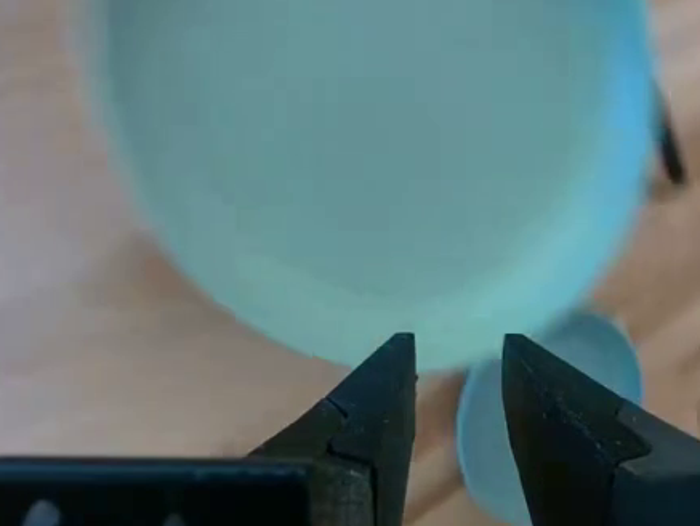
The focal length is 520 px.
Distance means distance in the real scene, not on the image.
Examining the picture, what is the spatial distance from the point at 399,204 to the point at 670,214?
388 millimetres

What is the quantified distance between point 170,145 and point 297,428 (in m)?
0.110

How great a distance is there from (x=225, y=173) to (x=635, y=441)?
0.134 meters

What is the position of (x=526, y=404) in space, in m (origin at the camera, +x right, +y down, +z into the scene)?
(0.030, 0.024, 0.086)

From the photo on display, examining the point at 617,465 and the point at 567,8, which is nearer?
the point at 617,465

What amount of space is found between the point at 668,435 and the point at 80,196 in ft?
0.605

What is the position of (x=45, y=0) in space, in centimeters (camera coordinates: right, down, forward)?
(-9.5, -8.3, 17.7)

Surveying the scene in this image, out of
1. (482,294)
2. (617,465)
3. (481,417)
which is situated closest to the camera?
(617,465)

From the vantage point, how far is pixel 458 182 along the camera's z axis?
188mm

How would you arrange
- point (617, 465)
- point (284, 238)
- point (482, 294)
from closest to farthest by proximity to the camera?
point (617, 465)
point (284, 238)
point (482, 294)

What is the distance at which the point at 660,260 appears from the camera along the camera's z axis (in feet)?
1.474

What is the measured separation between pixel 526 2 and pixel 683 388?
0.447 m

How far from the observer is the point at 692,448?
0.058 metres

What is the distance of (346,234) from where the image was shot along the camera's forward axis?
0.576ft

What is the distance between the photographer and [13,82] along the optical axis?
6.97 inches

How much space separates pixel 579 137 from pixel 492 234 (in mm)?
57

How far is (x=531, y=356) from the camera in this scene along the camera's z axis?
90 millimetres

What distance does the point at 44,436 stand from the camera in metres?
0.189

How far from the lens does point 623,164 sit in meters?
0.199

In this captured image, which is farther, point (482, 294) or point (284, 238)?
point (482, 294)

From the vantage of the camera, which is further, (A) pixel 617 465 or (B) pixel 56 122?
(B) pixel 56 122

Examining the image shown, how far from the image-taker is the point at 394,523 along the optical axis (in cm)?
7.7

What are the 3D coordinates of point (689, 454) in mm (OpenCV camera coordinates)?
(40, 23, 56)
